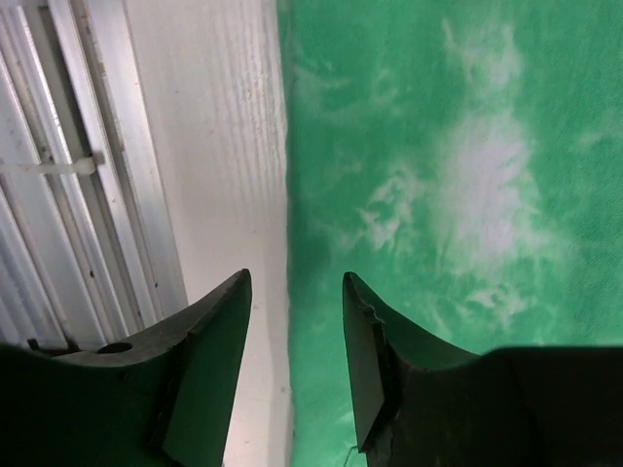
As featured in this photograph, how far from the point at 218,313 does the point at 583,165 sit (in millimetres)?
145

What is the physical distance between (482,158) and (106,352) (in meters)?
0.145

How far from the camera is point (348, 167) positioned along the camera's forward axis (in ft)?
0.516

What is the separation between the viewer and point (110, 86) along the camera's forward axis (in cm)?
17.3

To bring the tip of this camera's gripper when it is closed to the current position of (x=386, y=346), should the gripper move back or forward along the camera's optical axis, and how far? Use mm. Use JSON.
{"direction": "back", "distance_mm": 72}

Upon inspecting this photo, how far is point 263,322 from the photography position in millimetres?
223

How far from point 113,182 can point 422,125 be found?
154mm

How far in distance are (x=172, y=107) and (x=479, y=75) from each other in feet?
0.426

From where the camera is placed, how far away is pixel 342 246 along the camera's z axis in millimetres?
173

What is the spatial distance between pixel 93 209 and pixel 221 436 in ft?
0.497

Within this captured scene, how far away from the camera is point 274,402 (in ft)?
0.830

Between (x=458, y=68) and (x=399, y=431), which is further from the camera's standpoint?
(x=458, y=68)

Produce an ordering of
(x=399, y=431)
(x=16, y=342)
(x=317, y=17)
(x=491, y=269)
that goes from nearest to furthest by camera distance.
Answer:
(x=399, y=431), (x=317, y=17), (x=491, y=269), (x=16, y=342)

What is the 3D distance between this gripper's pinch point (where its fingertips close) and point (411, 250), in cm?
5.8

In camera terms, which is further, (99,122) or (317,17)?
(99,122)

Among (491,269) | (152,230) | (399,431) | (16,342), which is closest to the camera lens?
(399,431)

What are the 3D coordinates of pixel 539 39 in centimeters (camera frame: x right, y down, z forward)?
(8.1, -7.1, 13.3)

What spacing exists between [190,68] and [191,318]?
119mm

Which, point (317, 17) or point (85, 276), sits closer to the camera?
point (317, 17)

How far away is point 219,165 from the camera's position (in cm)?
18.3

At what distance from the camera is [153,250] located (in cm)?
21.1

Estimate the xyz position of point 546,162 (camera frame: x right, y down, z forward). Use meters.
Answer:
(0.093, -0.030, 0.149)

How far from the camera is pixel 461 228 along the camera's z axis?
166mm

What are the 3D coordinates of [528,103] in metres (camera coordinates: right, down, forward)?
(0.081, -0.051, 0.142)

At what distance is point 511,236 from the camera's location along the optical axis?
0.535 feet

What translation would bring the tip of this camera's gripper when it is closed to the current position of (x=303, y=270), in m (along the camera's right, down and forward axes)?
(0.002, -0.002, 0.031)

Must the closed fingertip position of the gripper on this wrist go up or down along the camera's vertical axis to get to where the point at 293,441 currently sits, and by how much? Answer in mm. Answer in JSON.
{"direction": "down", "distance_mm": 109}
